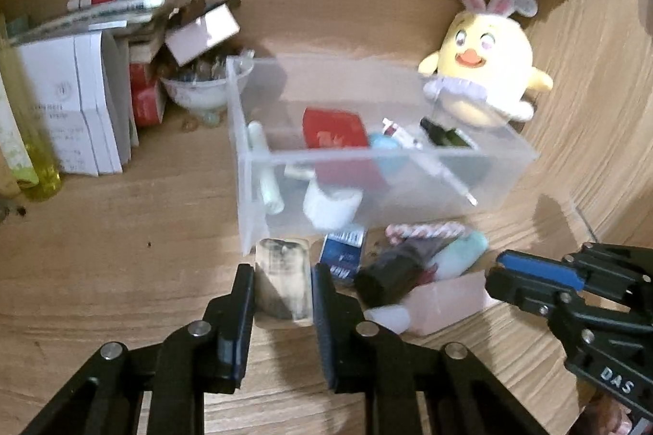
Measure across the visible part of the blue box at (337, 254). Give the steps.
True size ≈ 2.8 cm
Endpoints: (321, 251), (361, 259)
Apparent size = √((361 - 321)² + (259 - 251)²) = 41 px
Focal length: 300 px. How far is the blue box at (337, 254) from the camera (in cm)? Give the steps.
Depth = focal length × true size / apparent size = 300 × 2.8 / 41 = 20.5 cm
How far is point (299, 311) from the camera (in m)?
0.116
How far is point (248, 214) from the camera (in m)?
0.165
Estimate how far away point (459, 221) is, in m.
0.231
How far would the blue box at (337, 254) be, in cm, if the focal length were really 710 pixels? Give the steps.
Depth = focal length × true size / apparent size = 710 × 2.8 / 41 = 48.5 cm
